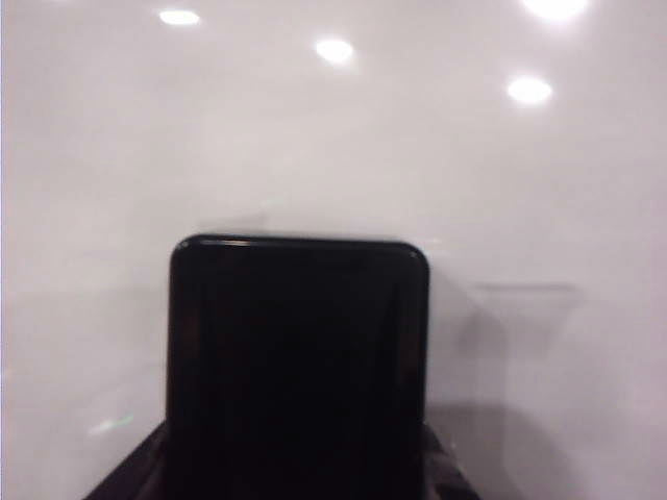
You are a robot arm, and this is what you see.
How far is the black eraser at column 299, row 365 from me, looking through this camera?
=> 9.7 cm
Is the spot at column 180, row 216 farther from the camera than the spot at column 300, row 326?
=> yes
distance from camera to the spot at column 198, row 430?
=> 9.4 cm
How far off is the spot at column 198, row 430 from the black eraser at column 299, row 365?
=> 2.3 cm
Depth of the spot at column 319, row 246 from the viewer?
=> 9.5 cm
